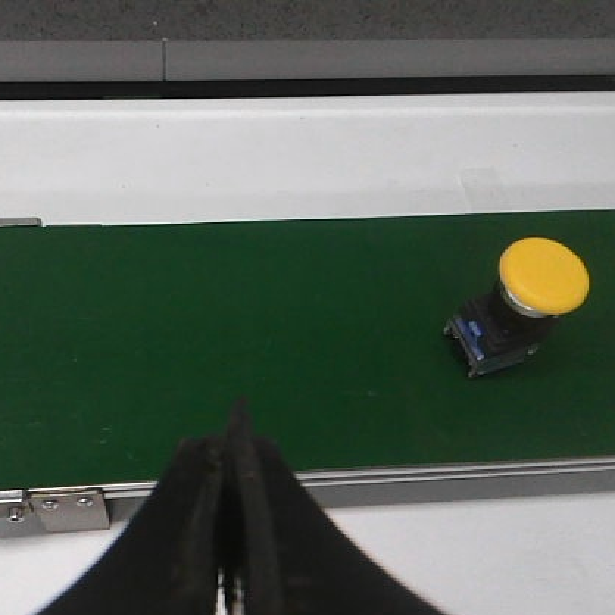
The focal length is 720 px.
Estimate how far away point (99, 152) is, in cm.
51.7
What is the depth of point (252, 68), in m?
0.539
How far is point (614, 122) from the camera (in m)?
0.565
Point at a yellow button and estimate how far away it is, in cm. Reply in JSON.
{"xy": [543, 272], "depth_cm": 32.7}
